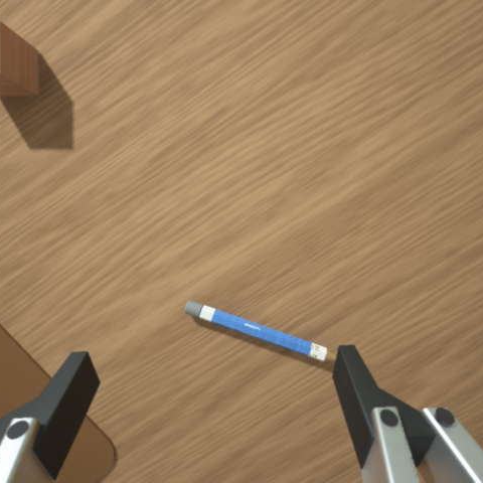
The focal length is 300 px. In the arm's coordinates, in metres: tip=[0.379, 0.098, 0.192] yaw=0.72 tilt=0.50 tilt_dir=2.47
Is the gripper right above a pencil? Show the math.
Pencil: at (259, 331)
Where the gripper would land: (246, 290)
Gap right in the image ≈ 0.010 m
Gap up in the image ≈ -0.030 m
Image right, in the arm's axes = (cos(yaw), sin(yaw)) = (cos(0.72), sin(0.72)) = (0.752, 0.659)
Image up, in the arm's axes = (-sin(yaw), cos(yaw)) = (-0.659, 0.752)
Move = gap right × image right + gap up × image up = 0.010 × (0.752, 0.659) + (-0.030) × (-0.659, 0.752) = (0.027, -0.016) m
Goal = tip + move = (0.379, 0.098) + (0.027, -0.016) = (0.406, 0.082) m
Length of the move = √(0.027² + (-0.016)²) = 0.031 m
Lined up (within 0.02 m)? 0.031 ≥ 0.02, so no
